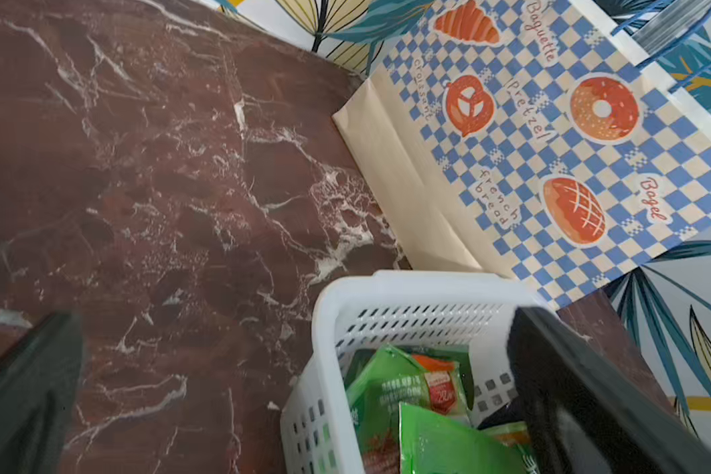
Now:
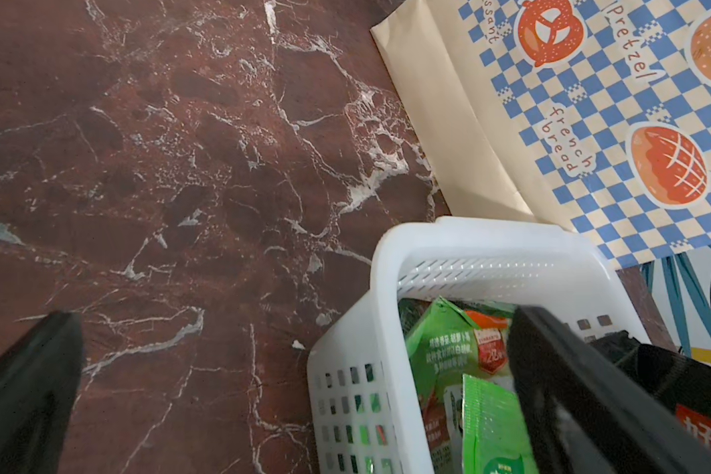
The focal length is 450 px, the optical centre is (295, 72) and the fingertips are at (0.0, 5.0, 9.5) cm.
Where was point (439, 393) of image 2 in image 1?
[393, 433]
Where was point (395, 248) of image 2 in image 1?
[332, 299]
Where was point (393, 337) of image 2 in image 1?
[331, 371]
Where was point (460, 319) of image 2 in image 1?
[408, 363]
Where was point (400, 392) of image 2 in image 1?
[337, 416]
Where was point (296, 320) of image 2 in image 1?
[270, 383]
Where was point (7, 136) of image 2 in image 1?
[20, 239]
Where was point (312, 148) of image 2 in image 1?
[281, 228]
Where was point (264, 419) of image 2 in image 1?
[242, 473]
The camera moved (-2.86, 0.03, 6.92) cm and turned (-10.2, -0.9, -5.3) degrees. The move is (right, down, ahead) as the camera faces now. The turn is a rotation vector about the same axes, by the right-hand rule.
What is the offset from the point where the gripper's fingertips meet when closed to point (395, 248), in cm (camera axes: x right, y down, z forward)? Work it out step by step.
In image 1: (332, 299)
Lens distortion: small
Corrected for the turn = (332, 299) rotated by (10.2, 0.9, 5.3) degrees = (320, 209)
Shift in x = 320 - 395 = -75 px
Pixels from centre = 320 - 295 = 25 px
Depth = (focal length × move right - pixels from centre × move ahead) / shift = (450 × (-2.86) - 25 × 6.92) / (-75) = (-1287 - 173) / (-75) = -1460 / (-75) = 19.5 cm
Right of the camera ≈ 4.3 cm
Down from the camera ≈ 7.1 cm
Offset = (right, down, depth) - fingertips = (4.3, 7.1, 19.5) - (0.0, 5.0, 9.5) = (4.3, 2.1, 10.0) cm
Between the fingers? no
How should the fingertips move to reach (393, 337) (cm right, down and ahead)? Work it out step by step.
In image 1: (331, 371)
Lens distortion: small
Corrected for the turn = (331, 371) rotated by (10.2, 0.9, 5.3) degrees = (313, 269)
Shift in x = 313 - 393 = -80 px
Pixels from centre = 313 - 295 = 18 px
Depth = (focal length × move right - pixels from centre × move ahead) / shift = (450 × (-2.86) - 18 × 6.92) / (-80) = (-1287 - 124.56) / (-80) = -1411.56 / (-80) = 17.6 cm
Right of the camera ≈ 3.9 cm
Down from the camera ≈ 9.7 cm
Offset = (right, down, depth) - fingertips = (3.9, 9.7, 17.6) - (0.0, 5.0, 9.5) = (3.9, 4.7, 8.1) cm
Between the fingers? no
